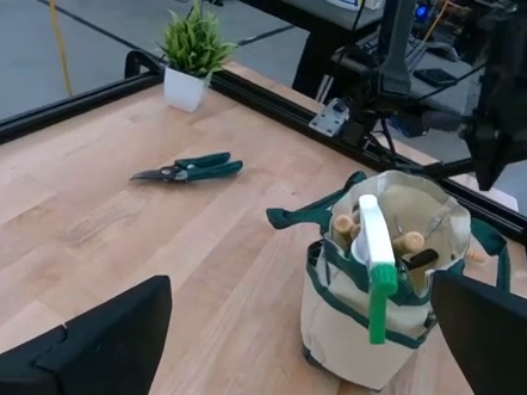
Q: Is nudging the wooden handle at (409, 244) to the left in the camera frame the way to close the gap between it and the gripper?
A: yes
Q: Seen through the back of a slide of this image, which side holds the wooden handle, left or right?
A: left
